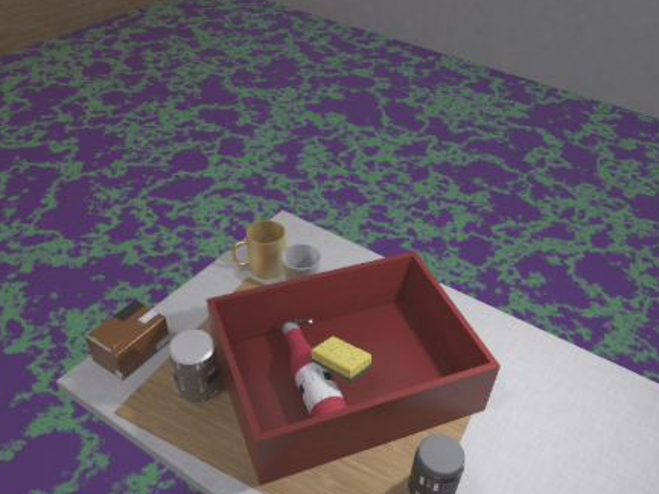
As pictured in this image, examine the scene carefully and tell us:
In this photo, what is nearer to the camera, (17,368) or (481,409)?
(481,409)

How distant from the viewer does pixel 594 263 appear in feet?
8.100

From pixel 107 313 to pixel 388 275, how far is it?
135.0 centimetres

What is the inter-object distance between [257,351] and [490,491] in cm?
46.6

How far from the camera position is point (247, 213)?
104.05 inches

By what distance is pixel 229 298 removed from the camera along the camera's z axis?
1.048m

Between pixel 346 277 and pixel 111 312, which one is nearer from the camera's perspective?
pixel 346 277

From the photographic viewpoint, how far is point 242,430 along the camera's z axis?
0.960m

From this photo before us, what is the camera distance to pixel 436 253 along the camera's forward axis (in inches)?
97.82

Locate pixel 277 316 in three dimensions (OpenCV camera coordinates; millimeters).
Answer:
(-95, 129, 1120)

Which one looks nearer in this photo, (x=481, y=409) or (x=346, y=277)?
(x=481, y=409)

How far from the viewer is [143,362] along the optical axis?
3.545 ft

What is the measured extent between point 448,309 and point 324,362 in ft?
0.783

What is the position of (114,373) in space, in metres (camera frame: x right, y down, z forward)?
(-0.370, 0.219, 1.054)

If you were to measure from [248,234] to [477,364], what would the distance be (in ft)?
1.726

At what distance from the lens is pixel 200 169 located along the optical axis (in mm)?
2892

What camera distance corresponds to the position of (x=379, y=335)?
1.150 metres

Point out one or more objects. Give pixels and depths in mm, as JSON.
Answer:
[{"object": "box", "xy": [128, 339], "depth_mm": 1039}, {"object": "can", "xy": [195, 365], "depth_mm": 955}, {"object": "jar", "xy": [436, 471], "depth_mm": 822}, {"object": "mug", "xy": [264, 254], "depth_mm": 1221}]
